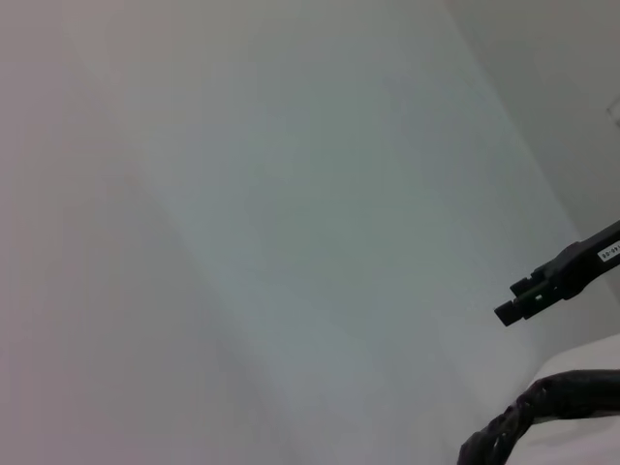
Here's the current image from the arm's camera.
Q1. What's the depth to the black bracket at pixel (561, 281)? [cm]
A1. The camera is 32.1 centimeters from the black bracket at pixel (561, 281).

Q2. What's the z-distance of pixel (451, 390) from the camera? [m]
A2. I'd say 0.529 meters.

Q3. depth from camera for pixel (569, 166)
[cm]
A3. Estimated at 69.6 centimeters.

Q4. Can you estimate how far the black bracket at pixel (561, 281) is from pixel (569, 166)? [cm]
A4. approx 42.5 centimeters

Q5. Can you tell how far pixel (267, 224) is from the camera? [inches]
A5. Somewhere near 18.8 inches.

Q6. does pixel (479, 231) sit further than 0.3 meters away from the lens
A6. Yep

